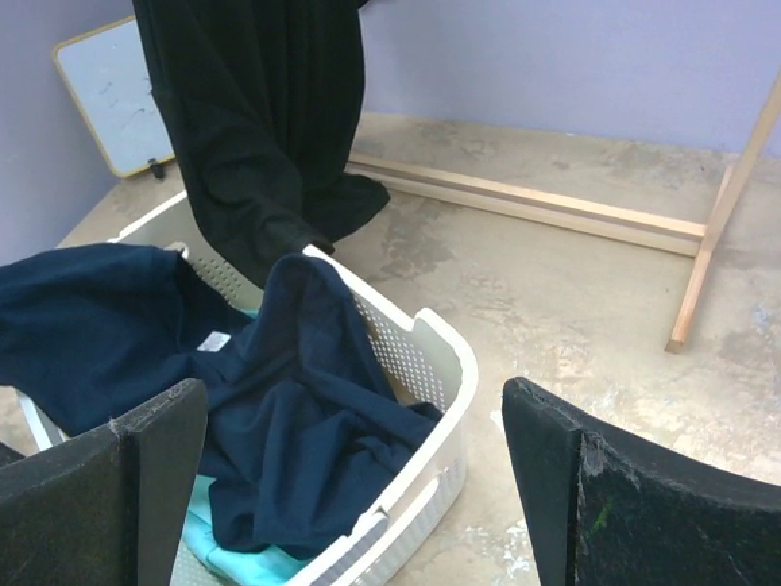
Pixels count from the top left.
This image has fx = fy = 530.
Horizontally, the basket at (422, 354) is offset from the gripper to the right.
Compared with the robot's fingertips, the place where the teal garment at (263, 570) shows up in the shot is lower.
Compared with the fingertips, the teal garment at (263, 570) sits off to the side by 74 mm to the left.
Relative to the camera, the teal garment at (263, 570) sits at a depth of 421 mm.
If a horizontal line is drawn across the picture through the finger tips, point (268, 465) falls below it.
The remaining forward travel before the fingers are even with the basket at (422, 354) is 169 mm.
